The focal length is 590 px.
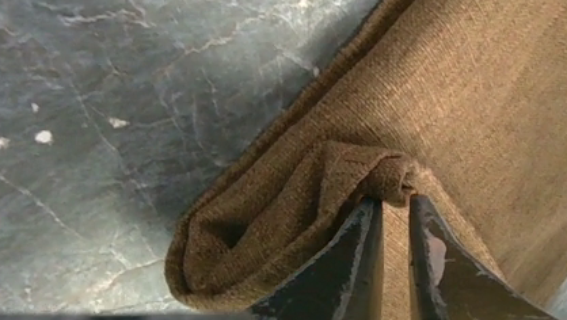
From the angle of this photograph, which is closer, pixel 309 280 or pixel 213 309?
pixel 309 280

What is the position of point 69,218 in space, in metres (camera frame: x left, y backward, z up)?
(0.044, -0.135, -0.012)

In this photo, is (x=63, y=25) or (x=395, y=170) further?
(x=395, y=170)

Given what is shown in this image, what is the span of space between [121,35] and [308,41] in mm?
44

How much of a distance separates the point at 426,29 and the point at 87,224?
0.094 meters

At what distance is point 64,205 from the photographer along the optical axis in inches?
5.21

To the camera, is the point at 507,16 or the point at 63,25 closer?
the point at 63,25

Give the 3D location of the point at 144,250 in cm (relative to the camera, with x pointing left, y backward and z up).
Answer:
(3.2, -14.9, -2.1)

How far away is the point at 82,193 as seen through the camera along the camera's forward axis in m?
0.133

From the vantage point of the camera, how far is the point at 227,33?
13.1 cm

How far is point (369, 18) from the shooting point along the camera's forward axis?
149 mm

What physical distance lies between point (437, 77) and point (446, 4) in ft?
0.070

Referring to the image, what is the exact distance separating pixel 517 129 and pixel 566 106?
0.099 ft

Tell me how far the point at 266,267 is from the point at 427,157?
6.1cm

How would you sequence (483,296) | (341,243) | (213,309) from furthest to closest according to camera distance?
(213,309)
(341,243)
(483,296)

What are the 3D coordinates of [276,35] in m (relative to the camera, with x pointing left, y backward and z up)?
(0.001, -0.138, 0.029)

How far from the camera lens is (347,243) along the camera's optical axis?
108 mm

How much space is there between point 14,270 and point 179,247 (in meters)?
0.034

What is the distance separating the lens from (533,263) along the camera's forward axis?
0.914 ft

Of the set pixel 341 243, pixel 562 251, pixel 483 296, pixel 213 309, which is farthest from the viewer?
pixel 562 251

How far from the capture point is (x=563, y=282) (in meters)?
0.330

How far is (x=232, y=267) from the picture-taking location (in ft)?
0.499

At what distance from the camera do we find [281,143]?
14.9 centimetres
